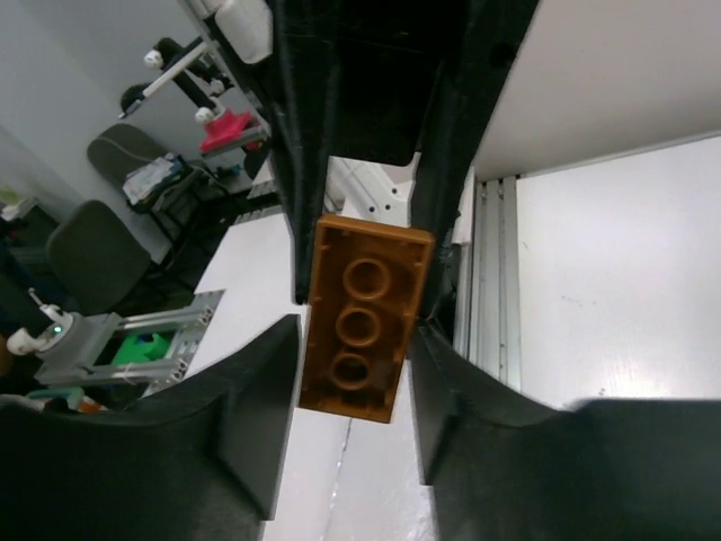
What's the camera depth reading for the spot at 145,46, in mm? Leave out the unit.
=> 2227
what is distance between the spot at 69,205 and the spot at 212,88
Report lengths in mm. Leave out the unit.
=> 1745
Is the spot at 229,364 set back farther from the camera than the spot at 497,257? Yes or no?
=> no
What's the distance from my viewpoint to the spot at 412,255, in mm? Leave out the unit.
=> 128
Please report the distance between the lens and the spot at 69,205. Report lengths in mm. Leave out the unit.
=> 2516
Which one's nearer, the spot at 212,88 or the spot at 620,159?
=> spot at 620,159
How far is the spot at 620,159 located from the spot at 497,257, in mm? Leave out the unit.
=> 252
